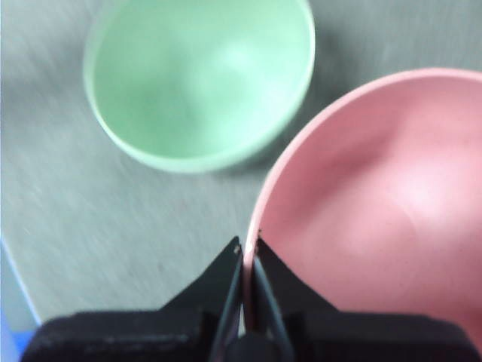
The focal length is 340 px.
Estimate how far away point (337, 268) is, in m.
0.165
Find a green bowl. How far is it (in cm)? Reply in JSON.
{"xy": [194, 82], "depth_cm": 28.1}
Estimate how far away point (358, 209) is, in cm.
17.0
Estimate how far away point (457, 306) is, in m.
0.154
